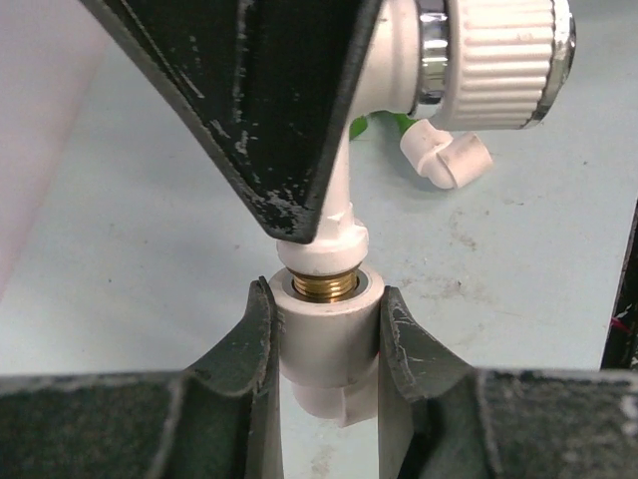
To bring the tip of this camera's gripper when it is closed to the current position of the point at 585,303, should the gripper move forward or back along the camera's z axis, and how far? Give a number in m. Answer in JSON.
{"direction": "forward", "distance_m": 0.121}

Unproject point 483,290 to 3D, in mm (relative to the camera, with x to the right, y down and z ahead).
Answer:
(121, 38, 305)

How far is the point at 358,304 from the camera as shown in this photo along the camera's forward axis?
12.5 cm

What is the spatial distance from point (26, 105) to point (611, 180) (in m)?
0.70

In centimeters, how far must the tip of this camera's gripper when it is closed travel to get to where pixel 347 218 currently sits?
3.8

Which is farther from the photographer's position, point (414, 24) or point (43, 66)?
point (43, 66)

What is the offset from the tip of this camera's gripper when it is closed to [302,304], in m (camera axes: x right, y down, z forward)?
(-0.012, 0.001, -0.026)

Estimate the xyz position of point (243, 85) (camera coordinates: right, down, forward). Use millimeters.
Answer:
(-16, -33, 92)

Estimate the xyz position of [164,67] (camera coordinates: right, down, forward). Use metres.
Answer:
(-0.032, -0.036, 0.090)

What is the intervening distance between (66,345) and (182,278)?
0.19 meters

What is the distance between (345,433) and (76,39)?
659mm

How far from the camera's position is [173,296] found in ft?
1.50

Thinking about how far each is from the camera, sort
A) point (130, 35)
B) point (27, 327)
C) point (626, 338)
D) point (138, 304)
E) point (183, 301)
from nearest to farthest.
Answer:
point (130, 35) → point (626, 338) → point (183, 301) → point (138, 304) → point (27, 327)

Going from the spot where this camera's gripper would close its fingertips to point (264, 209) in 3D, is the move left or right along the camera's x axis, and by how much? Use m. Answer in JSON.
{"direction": "left", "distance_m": 0.021}

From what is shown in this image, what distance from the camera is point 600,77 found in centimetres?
30.1

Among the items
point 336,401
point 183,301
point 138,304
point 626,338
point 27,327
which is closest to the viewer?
point 336,401

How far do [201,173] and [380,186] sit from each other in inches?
8.60

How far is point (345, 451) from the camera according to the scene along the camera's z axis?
325 millimetres

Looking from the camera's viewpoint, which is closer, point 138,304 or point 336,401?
point 336,401

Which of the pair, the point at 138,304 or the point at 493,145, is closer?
the point at 493,145

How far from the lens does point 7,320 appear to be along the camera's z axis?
0.60 meters

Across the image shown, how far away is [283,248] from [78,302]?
1.652 feet

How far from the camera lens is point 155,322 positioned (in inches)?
18.17

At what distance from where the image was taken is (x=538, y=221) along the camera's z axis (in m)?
0.30

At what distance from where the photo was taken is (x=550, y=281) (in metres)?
0.28

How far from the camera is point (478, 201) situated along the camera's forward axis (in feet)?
1.06

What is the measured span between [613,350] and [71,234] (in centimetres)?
60.8
